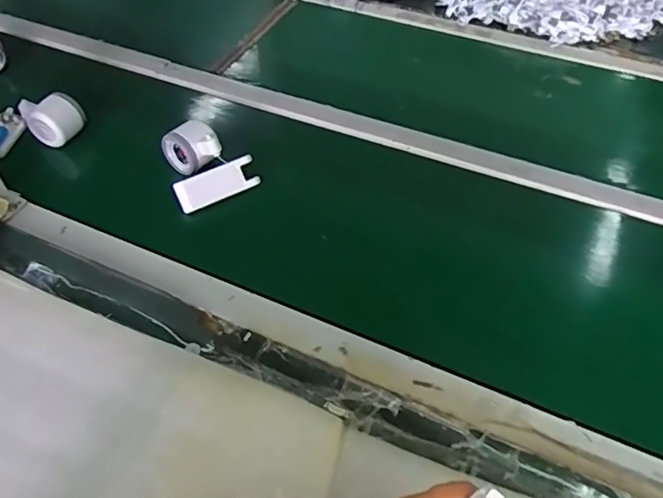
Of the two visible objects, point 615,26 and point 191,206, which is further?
point 615,26

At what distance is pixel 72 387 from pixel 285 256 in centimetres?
36.0

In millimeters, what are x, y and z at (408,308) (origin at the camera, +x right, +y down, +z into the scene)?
(122, 94, 852)

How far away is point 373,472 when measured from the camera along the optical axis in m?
0.453

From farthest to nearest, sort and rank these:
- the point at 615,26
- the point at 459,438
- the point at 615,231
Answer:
the point at 615,26 → the point at 615,231 → the point at 459,438

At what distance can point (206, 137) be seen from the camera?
25.36 inches

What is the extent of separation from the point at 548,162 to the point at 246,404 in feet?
1.966

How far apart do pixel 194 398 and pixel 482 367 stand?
51.5 cm

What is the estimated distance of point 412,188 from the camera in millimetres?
799

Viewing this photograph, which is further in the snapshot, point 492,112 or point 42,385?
point 492,112

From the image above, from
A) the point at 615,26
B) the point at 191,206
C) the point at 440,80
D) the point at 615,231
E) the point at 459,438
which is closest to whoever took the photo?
the point at 459,438

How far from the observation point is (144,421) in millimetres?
467

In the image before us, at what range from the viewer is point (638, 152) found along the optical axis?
794 mm

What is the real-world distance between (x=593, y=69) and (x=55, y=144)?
0.842 metres

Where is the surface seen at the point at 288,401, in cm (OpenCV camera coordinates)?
(-3.9, 13.7, 47.8)

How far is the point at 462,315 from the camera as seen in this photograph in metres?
0.850

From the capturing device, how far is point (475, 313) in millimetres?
846

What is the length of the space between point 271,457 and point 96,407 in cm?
17.3

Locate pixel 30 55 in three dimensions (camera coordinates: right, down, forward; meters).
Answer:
(-0.471, -0.301, 0.791)

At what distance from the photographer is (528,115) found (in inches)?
32.41

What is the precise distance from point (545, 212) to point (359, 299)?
0.309 m

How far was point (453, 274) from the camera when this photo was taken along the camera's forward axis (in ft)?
2.770

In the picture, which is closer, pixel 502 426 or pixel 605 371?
pixel 502 426
